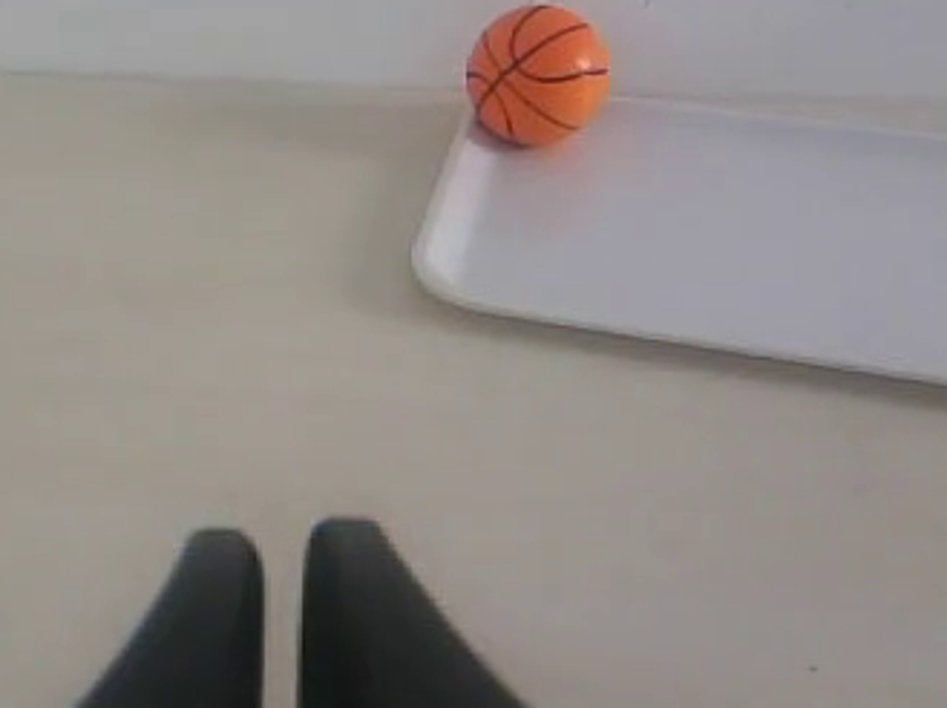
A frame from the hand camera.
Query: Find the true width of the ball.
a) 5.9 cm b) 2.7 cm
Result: a)
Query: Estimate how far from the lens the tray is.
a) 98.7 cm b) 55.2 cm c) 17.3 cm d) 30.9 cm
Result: b)
